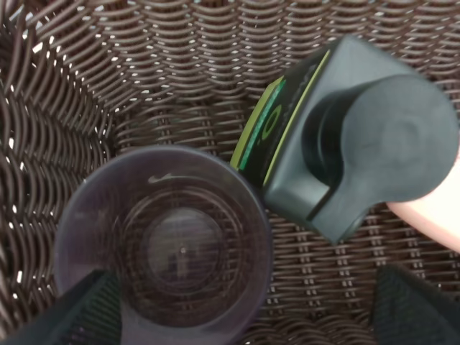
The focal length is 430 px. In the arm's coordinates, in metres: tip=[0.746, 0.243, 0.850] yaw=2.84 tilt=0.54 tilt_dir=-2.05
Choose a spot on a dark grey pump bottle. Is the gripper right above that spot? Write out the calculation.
Dark grey pump bottle: at (345, 137)
Going straight down, the gripper lands at: (217, 257)
Gap right in the picture ≈ 0.022 m
Gap up in the picture ≈ 0.037 m
Picture right, in the arm's axes = (cos(yaw), sin(yaw)) = (cos(2.84), sin(2.84)) = (-0.955, 0.297)
Picture up, in the arm's axes = (-sin(yaw), cos(yaw)) = (-0.297, -0.955)
Move = gap right × picture right + gap up × picture up = 0.022 × (-0.955, 0.297) + 0.037 × (-0.297, -0.955) = (-0.032, -0.029) m
Target = tip + move = (0.746, 0.243) + (-0.032, -0.029) = (0.714, 0.214) m
Distance to move = √((-0.032)² + (-0.029)²) = 0.043 m
Lined up (within 0.02 m)? 0.043 ≥ 0.02, so no
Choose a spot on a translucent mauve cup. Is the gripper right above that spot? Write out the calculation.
Translucent mauve cup: at (162, 245)
Going straight down, the gripper lands at: (217, 257)
Gap right in the picture ≈ -0.029 m
Gap up in the picture ≈ 0.007 m
Picture right, in the arm's axes = (cos(yaw), sin(yaw)) = (cos(2.84), sin(2.84)) = (-0.955, 0.297)
Picture up, in the arm's axes = (-sin(yaw), cos(yaw)) = (-0.297, -0.955)
Move = gap right × picture right + gap up × picture up = -0.029 × (-0.955, 0.297) + 0.007 × (-0.297, -0.955) = (0.026, -0.015) m
Target = tip + move = (0.746, 0.243) + (0.026, -0.015) = (0.772, 0.228) m
Distance to move = √(0.026² + (-0.015)²) = 0.030 m
Lined up (within 0.02 m)? 0.030 ≥ 0.02, so no
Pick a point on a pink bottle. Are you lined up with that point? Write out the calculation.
Pink bottle: at (431, 219)
Going straight down, the gripper lands at: (217, 257)
Gap right in the picture ≈ 0.097 m
Gap up in the picture ≈ 0.019 m
Picture right, in the arm's axes = (cos(yaw), sin(yaw)) = (cos(2.84), sin(2.84)) = (-0.955, 0.297)
Picture up, in the arm's axes = (-sin(yaw), cos(yaw)) = (-0.297, -0.955)
Move = gap right × picture right + gap up × picture up = 0.097 × (-0.955, 0.297) + 0.019 × (-0.297, -0.955) = (-0.098, 0.011) m
Target = tip + move = (0.746, 0.243) + (-0.098, 0.011) = (0.648, 0.254) m
Distance to move = √((-0.098)² + 0.011²) = 0.099 m
Lined up (within 0.02 m)? 0.099 ≥ 0.02, so no
